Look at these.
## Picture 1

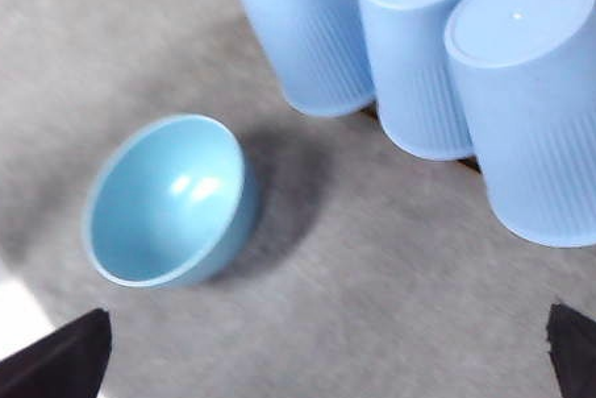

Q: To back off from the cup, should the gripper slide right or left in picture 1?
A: Left
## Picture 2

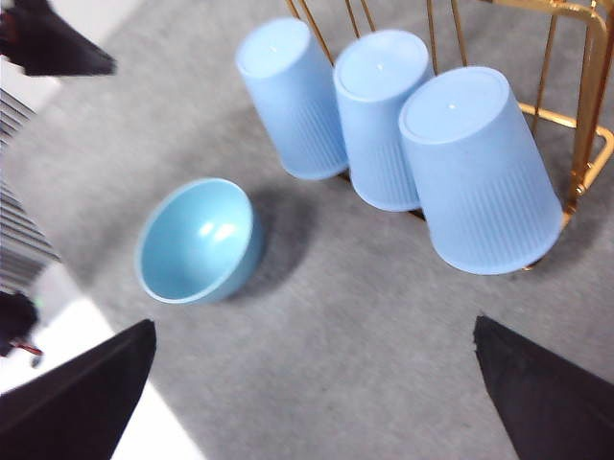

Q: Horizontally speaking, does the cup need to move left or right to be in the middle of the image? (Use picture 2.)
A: Left
